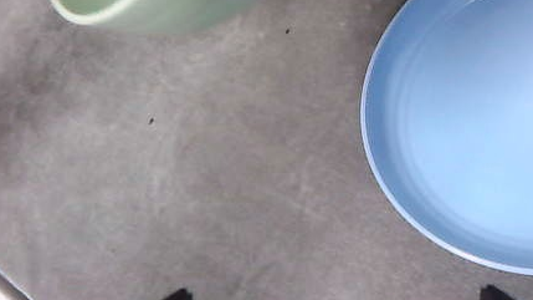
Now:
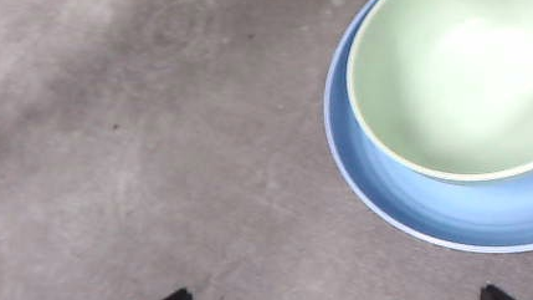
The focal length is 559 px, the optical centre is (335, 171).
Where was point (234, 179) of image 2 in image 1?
[267, 181]
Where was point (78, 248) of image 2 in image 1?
[113, 243]
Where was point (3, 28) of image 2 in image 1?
[43, 16]
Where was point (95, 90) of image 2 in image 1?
[131, 82]
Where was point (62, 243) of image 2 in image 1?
[97, 237]
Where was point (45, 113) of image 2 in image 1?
[83, 105]
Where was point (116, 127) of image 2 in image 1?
[151, 121]
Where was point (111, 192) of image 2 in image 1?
[145, 188]
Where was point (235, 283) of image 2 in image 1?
[265, 288]
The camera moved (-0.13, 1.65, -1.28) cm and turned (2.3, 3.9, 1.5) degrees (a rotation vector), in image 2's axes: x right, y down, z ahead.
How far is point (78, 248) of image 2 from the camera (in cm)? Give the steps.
Match in image 1: (113, 243)
Lens distortion: small
Corrected for the turn = (113, 243) rotated by (-2.3, -3.9, -1.5) degrees = (68, 275)
Disparity in y = 275 - 248 = 27 px
Pixels from centre = 275 - 171 = 104 px
Depth = (focal length × move down - pixels from centre × move ahead) / disparity = (559 × 1.65 - 104 × (-1.28)) / 27 = (922.35 - (-133.12)) / 27 = 1055.47 / 27 = 39.1 cm
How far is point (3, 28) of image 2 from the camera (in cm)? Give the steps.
Match in image 1: (43, 16)
Lens distortion: small
Corrected for the turn = (43, 16) rotated by (-2.3, -3.9, -1.5) degrees = (-8, 43)
Disparity in y = 43 - 28 = 15 px
Pixels from centre = 43 - 171 = -128 px
Depth = (focal length × move down - pixels from centre × move ahead) / disparity = (559 × 1.65 - (-128) × (-1.28)) / 15 = (922.35 - 163.84) / 15 = 758.51 / 15 = 50.6 cm
